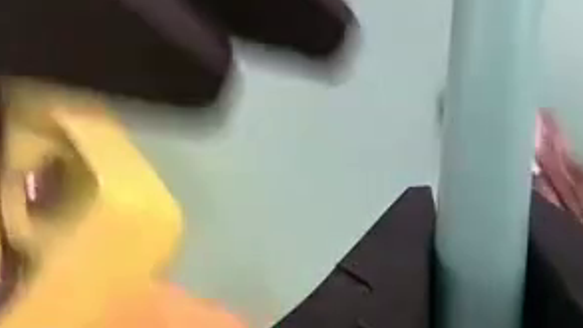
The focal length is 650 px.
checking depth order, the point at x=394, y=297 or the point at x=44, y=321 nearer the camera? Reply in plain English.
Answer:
In the depth comparison of the point at x=394, y=297 and the point at x=44, y=321, the closer one is the point at x=394, y=297.
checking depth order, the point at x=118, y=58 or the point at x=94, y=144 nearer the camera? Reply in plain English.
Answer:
In the depth comparison of the point at x=118, y=58 and the point at x=94, y=144, the closer one is the point at x=118, y=58.
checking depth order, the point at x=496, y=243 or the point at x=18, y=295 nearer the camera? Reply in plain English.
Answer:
In the depth comparison of the point at x=496, y=243 and the point at x=18, y=295, the closer one is the point at x=496, y=243.
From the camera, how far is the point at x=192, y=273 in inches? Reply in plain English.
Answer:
The camera is separated from the point at x=192, y=273 by 14.4 in.
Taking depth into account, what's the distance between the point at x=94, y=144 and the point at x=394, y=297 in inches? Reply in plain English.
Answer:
A string stretched from the point at x=94, y=144 to the point at x=394, y=297 would measure 11.8 in.
